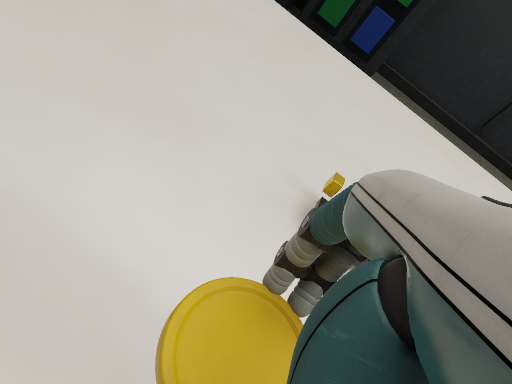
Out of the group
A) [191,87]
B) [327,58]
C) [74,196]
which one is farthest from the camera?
[327,58]

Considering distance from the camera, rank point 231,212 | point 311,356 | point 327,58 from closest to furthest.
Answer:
point 311,356
point 231,212
point 327,58

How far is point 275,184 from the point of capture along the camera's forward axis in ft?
1.936

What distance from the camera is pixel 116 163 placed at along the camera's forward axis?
1.514 feet

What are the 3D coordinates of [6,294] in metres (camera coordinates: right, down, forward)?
(-0.208, 0.085, 0.322)

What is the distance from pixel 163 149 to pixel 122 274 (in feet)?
0.627

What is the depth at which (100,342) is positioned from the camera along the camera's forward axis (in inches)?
13.23

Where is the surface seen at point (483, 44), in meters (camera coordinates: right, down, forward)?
(2.103, -1.363, 3.578)

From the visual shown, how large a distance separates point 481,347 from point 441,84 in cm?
438.9

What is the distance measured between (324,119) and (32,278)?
0.615m

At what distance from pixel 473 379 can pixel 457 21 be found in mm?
4251

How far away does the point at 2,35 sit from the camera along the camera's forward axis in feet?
1.615

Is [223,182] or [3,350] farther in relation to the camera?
[223,182]

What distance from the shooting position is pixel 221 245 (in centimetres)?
46.7

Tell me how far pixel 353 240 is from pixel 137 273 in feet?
1.041

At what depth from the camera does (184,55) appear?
67.9 cm

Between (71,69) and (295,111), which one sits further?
(295,111)

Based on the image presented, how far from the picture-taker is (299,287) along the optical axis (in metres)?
0.200

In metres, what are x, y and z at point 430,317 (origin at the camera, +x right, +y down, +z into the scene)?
(0.031, 0.022, 0.068)

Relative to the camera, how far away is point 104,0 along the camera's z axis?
656 millimetres

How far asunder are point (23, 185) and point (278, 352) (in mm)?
327

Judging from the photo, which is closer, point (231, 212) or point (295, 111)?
point (231, 212)

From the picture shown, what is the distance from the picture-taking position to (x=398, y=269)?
0.282ft
